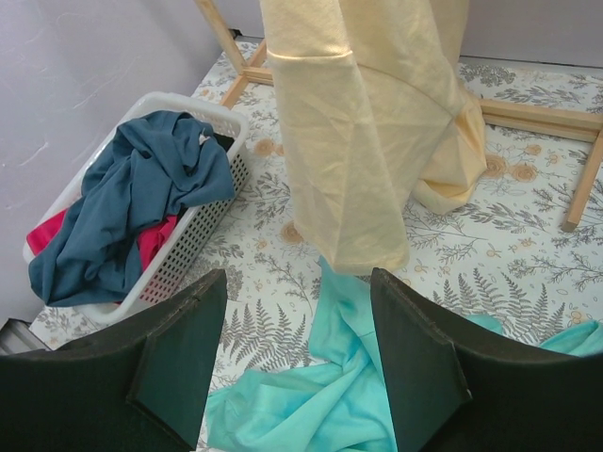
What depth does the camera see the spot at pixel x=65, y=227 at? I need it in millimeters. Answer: 483
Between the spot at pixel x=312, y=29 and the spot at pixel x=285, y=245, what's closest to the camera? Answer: spot at pixel x=312, y=29
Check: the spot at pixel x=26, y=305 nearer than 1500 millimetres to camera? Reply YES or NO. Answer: YES
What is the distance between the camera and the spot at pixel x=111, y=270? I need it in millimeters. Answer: 471
